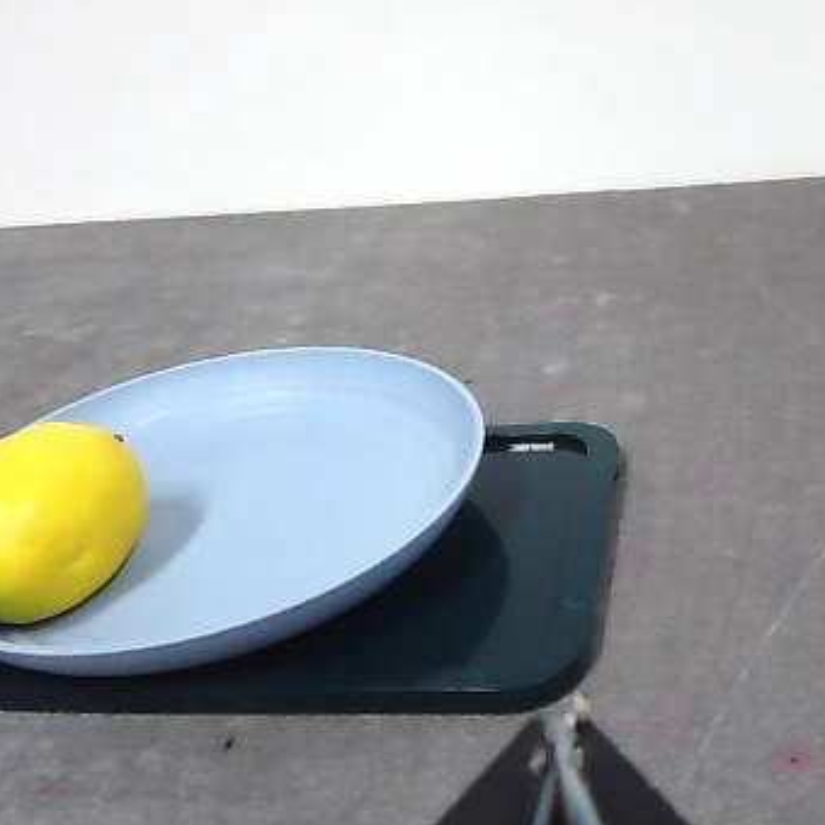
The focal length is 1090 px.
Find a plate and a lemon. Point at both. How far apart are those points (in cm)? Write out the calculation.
Plate: at (304, 467), depth ≈ 42.8 cm
Lemon: at (35, 520), depth ≈ 33.9 cm
Gap across the image ≈ 6.6 cm
Depth gap = 42.8 − 33.9 = 8.9 cm
Total distance = √(gap across the image² + depth gap²) = √(6.6² + 8.9²) = 11.1 cm
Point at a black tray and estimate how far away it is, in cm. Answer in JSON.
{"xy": [486, 624], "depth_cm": 34.3}
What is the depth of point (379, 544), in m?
0.375
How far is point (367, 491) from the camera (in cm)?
40.6
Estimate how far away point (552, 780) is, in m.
0.111
